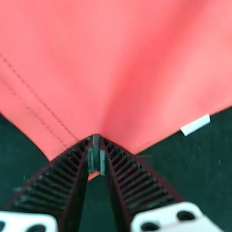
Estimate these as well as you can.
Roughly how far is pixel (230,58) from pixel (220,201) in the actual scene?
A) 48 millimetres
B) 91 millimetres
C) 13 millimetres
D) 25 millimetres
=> B
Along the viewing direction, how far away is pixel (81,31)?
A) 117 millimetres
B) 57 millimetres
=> A
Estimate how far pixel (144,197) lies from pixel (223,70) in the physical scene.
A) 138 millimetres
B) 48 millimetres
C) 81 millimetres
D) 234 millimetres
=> C
